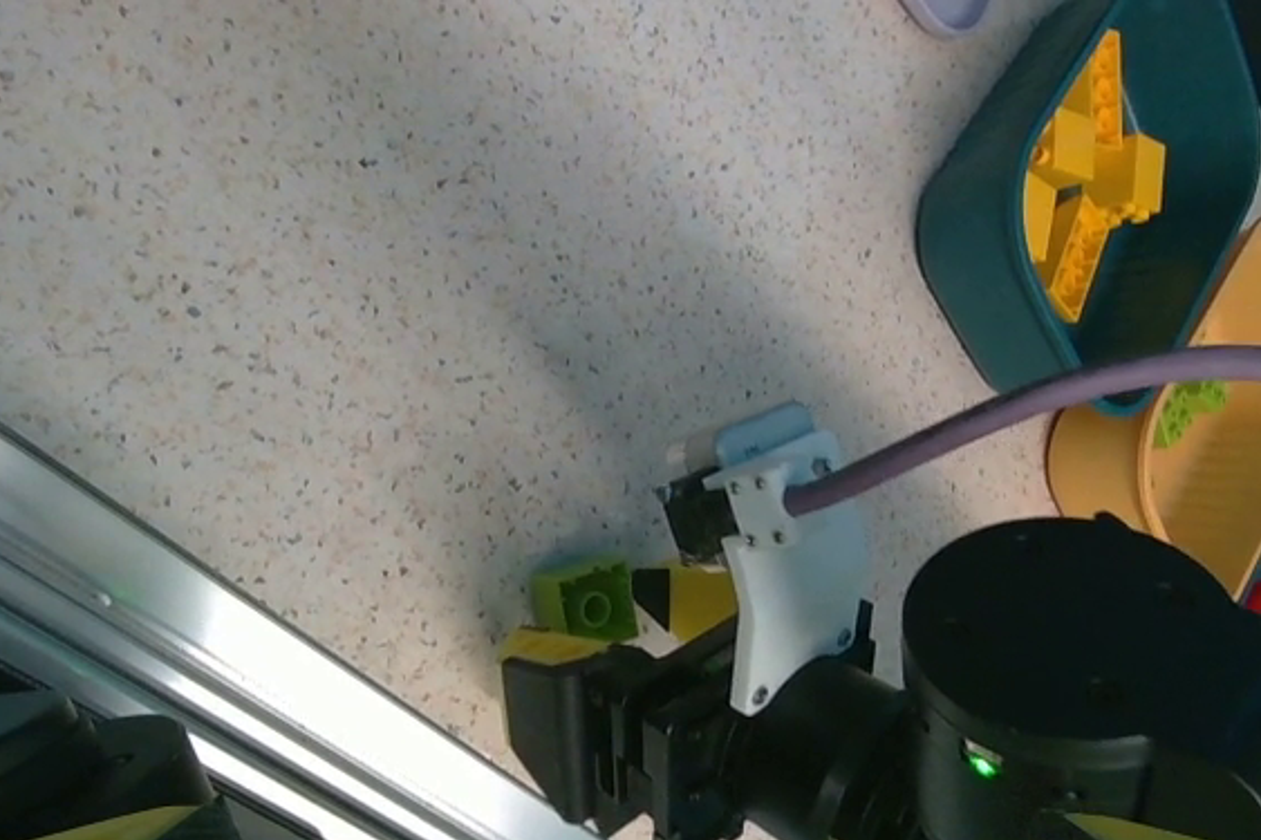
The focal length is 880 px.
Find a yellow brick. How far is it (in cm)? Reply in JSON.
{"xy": [1060, 162], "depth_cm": 45.1}
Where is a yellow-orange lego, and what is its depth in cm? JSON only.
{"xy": [1080, 225], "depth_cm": 48.2}
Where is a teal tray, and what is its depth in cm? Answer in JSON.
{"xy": [1161, 267], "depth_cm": 50.8}
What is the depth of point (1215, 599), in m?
0.16
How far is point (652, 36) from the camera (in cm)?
34.8
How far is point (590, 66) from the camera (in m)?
0.33
